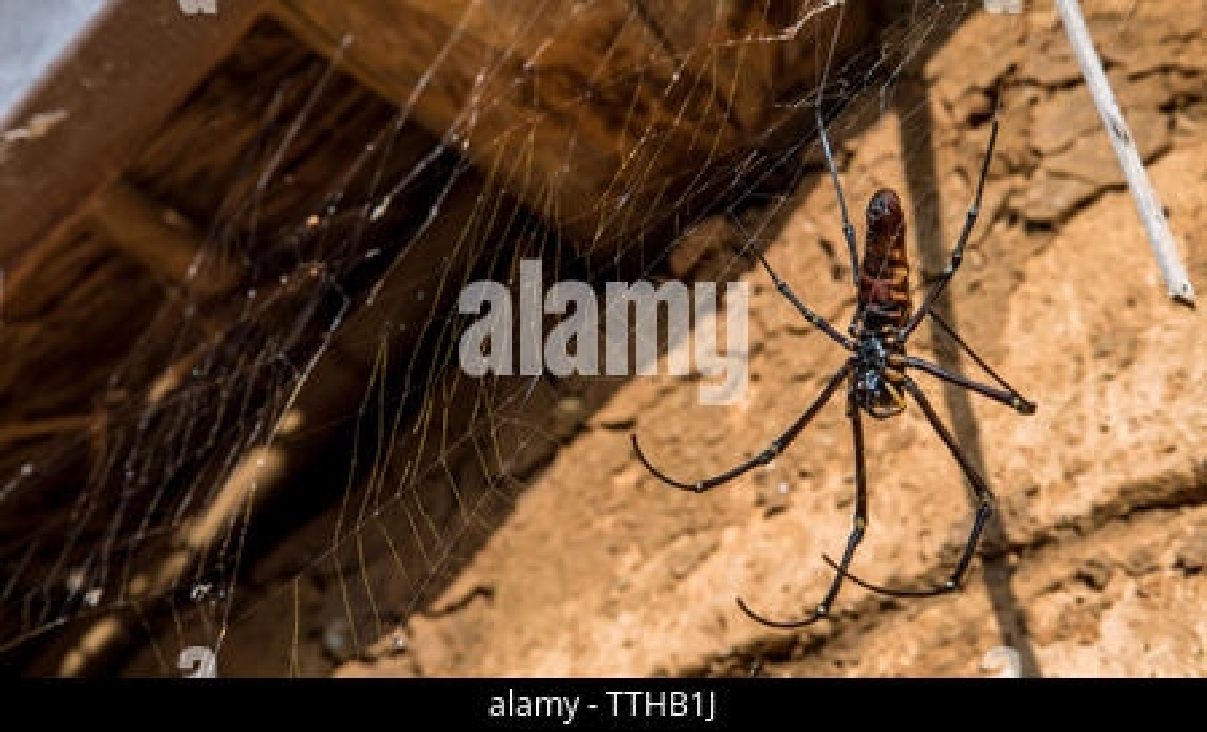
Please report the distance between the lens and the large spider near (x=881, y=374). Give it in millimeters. 396 mm
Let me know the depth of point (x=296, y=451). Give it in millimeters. 579 mm
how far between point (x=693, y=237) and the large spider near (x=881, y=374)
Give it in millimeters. 58 mm
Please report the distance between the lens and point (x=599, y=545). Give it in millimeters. 524 mm
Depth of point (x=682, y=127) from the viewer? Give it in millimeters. 414 mm
